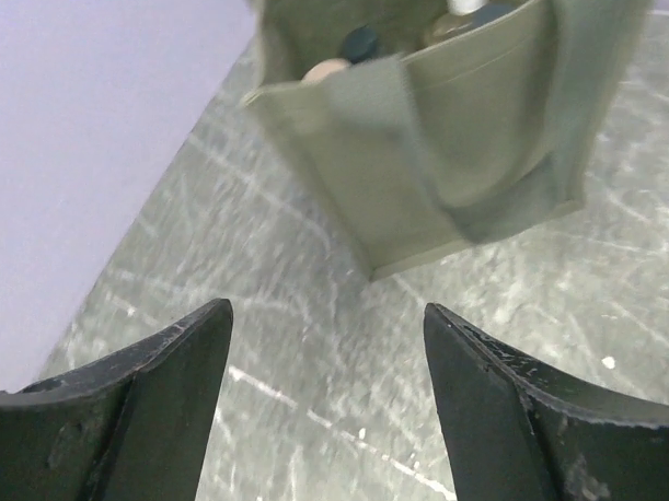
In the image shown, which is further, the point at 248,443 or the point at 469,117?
the point at 248,443

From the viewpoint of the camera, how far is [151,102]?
0.615 metres

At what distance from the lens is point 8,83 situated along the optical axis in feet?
1.510

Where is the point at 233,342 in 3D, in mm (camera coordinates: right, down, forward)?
(-122, 112, 517)

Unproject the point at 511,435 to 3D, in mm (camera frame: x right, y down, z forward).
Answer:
(32, 34, 78)

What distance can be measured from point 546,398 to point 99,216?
0.651 m

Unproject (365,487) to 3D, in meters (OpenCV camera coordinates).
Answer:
(0.030, 0.232, 0.412)

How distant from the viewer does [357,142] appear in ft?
0.925

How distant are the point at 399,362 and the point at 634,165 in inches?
12.88

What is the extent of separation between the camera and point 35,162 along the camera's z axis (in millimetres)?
508

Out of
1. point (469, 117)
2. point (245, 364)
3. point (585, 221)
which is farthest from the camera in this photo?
point (245, 364)

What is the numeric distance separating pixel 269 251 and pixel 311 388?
18.3cm

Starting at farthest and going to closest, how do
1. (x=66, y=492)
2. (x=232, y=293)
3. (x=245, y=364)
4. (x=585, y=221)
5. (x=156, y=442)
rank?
(x=232, y=293), (x=245, y=364), (x=585, y=221), (x=156, y=442), (x=66, y=492)

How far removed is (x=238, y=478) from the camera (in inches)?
17.79

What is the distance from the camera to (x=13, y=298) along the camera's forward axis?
536 mm

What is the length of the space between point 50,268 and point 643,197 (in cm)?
71.4

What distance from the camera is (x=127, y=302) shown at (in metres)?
0.590

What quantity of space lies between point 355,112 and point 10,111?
17.53 inches

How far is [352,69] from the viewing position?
0.220 m

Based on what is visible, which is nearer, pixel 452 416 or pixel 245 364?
pixel 452 416

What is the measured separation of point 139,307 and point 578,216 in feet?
1.813

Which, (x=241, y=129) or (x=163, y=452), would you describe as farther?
(x=241, y=129)

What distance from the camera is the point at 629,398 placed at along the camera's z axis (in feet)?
0.239
